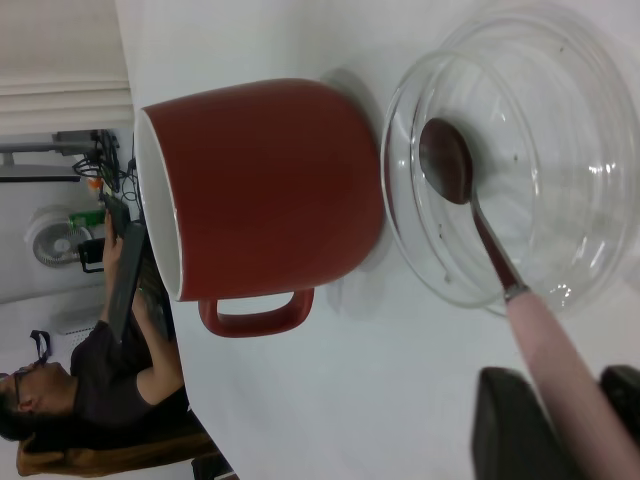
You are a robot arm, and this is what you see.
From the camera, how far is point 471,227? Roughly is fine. 20 centimeters
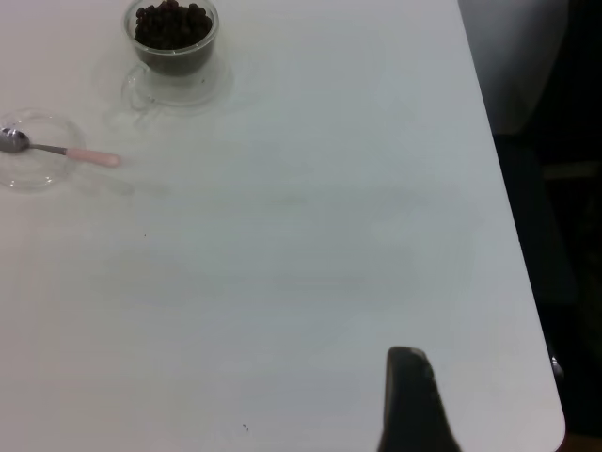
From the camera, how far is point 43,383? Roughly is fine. 43 centimeters
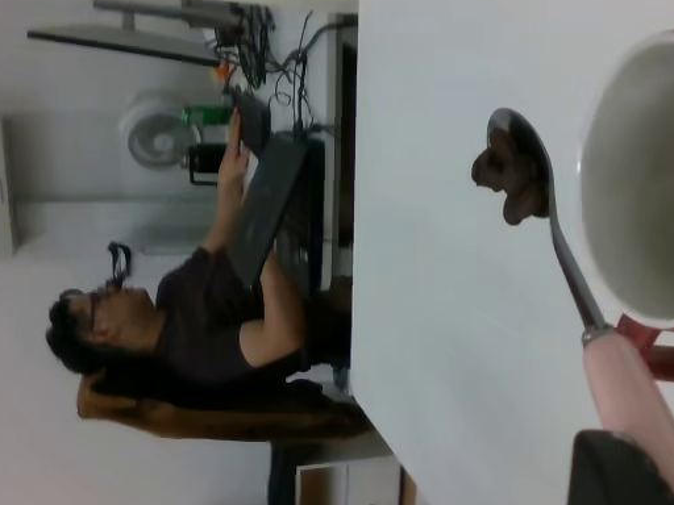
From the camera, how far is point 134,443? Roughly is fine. 290 centimeters
